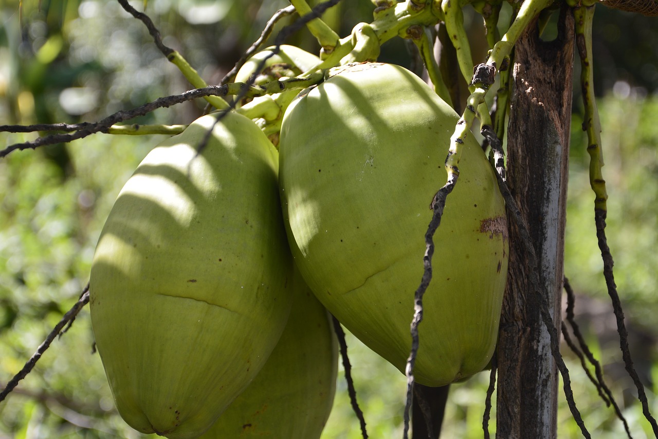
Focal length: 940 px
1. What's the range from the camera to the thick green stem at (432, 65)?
78.8 cm
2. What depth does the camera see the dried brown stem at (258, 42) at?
83.3 cm
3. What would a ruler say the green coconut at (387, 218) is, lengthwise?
22.8 cm
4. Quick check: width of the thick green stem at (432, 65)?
1.1 cm
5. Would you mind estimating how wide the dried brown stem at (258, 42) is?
0.6 cm
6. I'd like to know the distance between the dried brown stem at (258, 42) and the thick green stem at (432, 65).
15.8 cm
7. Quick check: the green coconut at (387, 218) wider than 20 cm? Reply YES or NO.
NO
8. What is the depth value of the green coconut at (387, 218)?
63.8 cm
